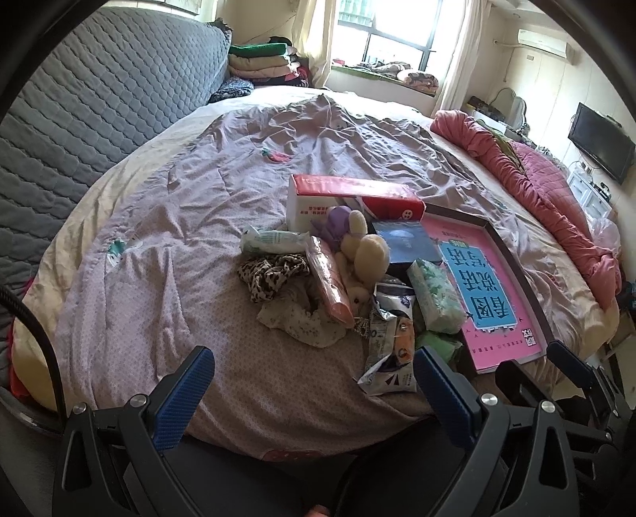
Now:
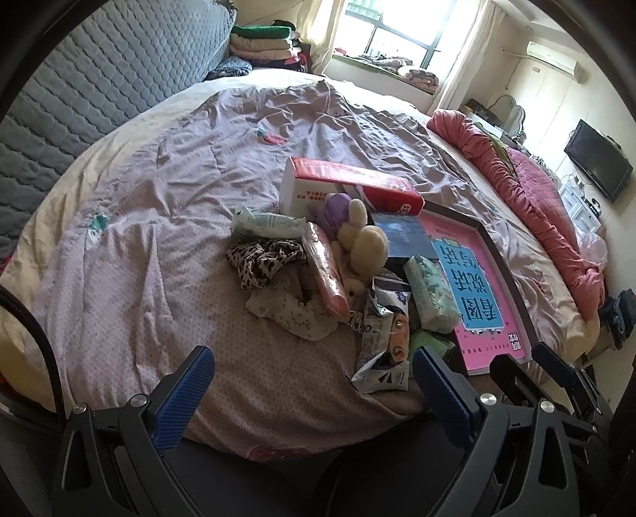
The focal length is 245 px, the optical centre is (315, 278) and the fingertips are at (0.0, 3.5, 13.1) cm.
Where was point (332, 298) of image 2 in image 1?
[333, 305]
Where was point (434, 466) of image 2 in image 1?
[444, 466]
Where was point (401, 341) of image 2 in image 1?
[406, 344]
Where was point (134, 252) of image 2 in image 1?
[152, 274]
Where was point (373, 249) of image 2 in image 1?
[374, 257]
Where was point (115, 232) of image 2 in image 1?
[133, 256]
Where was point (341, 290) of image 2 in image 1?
[343, 298]
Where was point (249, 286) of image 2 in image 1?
[258, 299]
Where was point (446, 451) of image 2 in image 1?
[450, 452]
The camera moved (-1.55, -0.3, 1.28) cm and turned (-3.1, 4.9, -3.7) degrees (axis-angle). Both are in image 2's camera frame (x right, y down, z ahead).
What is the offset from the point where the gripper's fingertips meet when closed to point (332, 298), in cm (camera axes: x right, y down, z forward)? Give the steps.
In image 1: (333, 305)
Lens distortion: small
Corrected for the turn = (333, 305) rotated by (3.1, -4.9, 3.7) degrees = (311, 292)
Parallax in x = 311 - 332 = -21 px
Pixels from centre = 311 - 315 = -4 px
Depth = (focal length × move right - pixels from centre × move ahead) / parallax = (245 × (-1.55) - (-4) × 1.28) / (-21) = (-379.75 - (-5.12)) / (-21) = -374.63 / (-21) = 17.8 cm
Right of the camera = (x - centre x) × depth / focal length = (332 - 315) × 17.8 / 245 = 1.2 cm
Down from the camera = (y - centre y) × depth / focal length = (298 - 278) × 17.8 / 245 = 1.5 cm
Offset = (right, down, depth) - fingertips = (1.2, 1.5, 17.8) - (0.0, 3.5, 13.1) = (1.2, -2.0, 4.7) cm
Would closing now pinch that exact spot? no
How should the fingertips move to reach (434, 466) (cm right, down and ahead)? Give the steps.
In image 1: (444, 466)
Lens distortion: significant, but it mostly cancels in the depth
Corrected for the turn = (444, 466) rotated by (3.1, -4.9, 3.7) degrees = (403, 446)
Parallax in x = 403 - 434 = -31 px
Pixels from centre = 403 - 315 = 88 px
Depth = (focal length × move right - pixels from centre × move ahead) / parallax = (245 × (-1.55) - 88 × 1.28) / (-31) = (-379.75 - 112.64) / (-31) = -492.39 / (-31) = 15.9 cm
Right of the camera ≈ 11.3 cm
Down from the camera ≈ 17.8 cm
Offset = (right, down, depth) - fingertips = (11.3, 17.8, 15.9) - (0.0, 3.5, 13.1) = (11.3, 14.3, 2.8) cm
Would closing now pinch that exact spot? no
